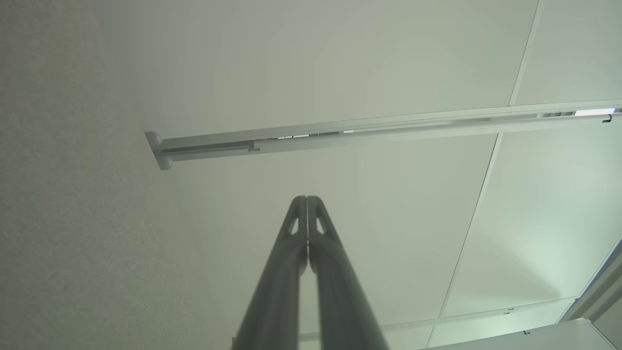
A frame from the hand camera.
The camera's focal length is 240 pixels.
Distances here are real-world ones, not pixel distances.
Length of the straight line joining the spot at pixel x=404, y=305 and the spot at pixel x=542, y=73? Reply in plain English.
Looks like 102.5 cm.
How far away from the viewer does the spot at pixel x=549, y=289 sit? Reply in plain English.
I'd say 115.6 cm.
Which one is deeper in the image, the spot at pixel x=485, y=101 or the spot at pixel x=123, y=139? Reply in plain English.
The spot at pixel x=485, y=101, by depth.
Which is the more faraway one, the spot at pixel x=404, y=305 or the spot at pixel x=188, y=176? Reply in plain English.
The spot at pixel x=404, y=305 is further.
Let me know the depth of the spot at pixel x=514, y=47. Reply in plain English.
About 60.4 cm from the camera.
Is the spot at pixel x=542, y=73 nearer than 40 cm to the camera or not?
No.
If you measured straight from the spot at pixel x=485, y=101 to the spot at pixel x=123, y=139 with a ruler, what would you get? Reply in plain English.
I'd say 85.6 cm.
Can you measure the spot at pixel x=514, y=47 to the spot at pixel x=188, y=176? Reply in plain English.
Looks like 98.1 cm.
